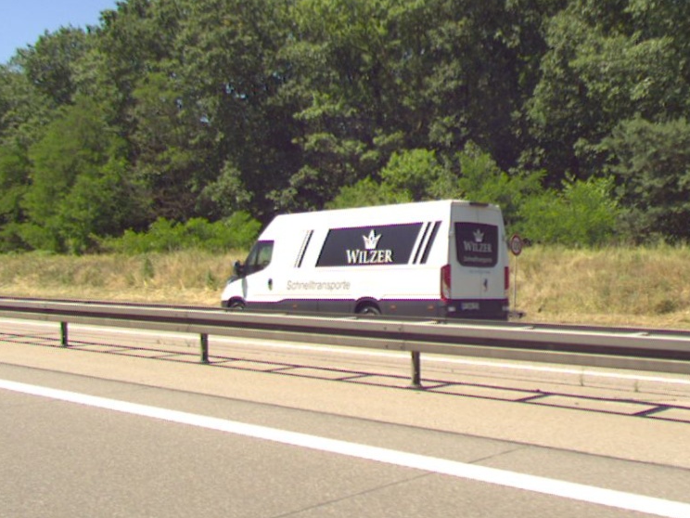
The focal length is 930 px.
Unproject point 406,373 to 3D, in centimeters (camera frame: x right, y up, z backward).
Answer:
(82, -145, -1213)

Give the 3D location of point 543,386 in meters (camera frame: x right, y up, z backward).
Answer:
(2.26, -1.42, -10.41)

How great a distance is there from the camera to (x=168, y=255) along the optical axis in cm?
5328

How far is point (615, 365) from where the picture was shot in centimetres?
817

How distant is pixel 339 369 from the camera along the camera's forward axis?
12.7 m

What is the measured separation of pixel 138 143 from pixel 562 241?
61542 mm

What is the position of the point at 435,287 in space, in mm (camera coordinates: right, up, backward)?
(1633, -495, -16551)

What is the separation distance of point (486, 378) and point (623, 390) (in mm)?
1998

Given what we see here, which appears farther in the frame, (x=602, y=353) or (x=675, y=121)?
(x=675, y=121)

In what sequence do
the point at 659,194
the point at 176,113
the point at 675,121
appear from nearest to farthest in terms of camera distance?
the point at 659,194
the point at 675,121
the point at 176,113

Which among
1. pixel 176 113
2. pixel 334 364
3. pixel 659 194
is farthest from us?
pixel 176 113

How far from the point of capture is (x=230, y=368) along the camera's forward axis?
13.0m

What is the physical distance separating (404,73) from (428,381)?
161 feet

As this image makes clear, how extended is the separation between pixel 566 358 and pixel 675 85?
3869 centimetres

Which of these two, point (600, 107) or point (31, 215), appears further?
point (31, 215)

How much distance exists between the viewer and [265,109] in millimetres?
75665

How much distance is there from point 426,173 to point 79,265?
28241 millimetres

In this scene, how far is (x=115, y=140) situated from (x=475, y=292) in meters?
63.5

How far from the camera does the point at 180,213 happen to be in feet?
239

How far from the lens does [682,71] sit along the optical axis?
40.7 meters

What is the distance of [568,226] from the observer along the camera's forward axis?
48.3 ft

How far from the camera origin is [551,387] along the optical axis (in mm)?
10489

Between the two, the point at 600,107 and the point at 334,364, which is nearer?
the point at 334,364
